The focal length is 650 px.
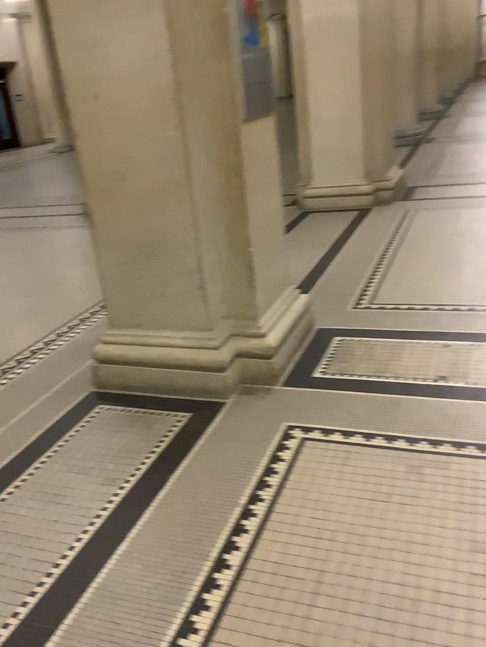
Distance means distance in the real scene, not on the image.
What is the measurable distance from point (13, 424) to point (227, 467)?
1.08 metres

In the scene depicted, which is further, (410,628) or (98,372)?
(98,372)

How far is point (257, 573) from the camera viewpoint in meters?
1.87

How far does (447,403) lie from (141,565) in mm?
1406

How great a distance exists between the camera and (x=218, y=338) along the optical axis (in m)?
2.98

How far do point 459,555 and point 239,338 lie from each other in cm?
141

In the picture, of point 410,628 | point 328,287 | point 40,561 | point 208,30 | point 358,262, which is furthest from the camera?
point 358,262

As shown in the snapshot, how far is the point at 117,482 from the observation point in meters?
2.37

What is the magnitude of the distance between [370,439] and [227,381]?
736 mm

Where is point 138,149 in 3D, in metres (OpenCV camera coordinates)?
(-0.44, -0.73, 2.70)

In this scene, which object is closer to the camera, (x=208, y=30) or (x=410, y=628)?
(x=410, y=628)

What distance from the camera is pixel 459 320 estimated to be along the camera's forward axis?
346 centimetres

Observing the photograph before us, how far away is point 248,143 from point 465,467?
162 cm

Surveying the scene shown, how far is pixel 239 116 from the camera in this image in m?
2.81

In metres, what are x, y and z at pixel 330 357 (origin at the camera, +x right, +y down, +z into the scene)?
(0.43, 0.17, 3.21)

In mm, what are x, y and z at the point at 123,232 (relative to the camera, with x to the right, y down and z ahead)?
(-534, -408, 2865)

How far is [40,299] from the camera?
4608mm

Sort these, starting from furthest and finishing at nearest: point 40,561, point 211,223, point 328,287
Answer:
point 328,287 > point 211,223 > point 40,561

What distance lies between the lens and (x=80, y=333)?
12.8ft

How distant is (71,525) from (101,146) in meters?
1.55

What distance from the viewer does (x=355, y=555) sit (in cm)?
190

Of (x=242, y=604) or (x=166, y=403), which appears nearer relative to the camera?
(x=242, y=604)

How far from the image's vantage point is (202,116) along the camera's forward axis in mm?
2699
